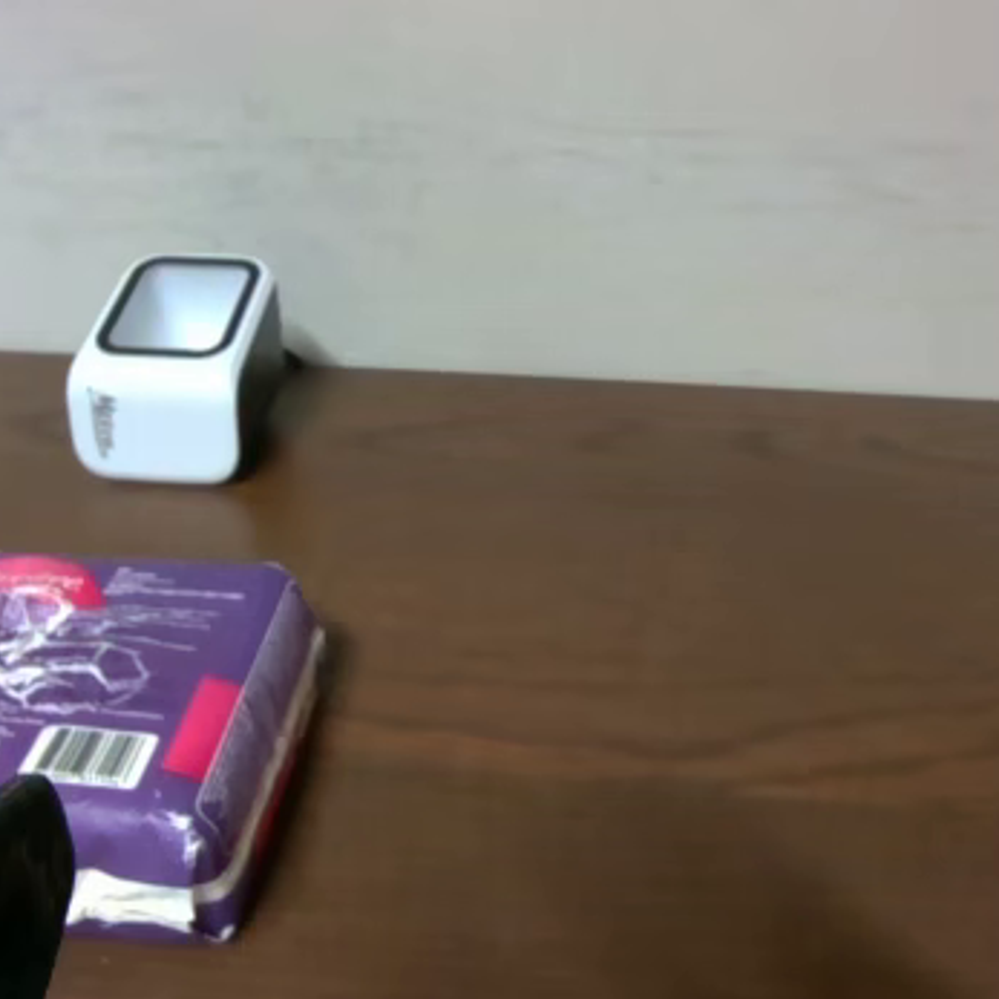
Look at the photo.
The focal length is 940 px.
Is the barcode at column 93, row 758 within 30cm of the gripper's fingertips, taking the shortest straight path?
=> Yep
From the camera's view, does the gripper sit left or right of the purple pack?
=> Right
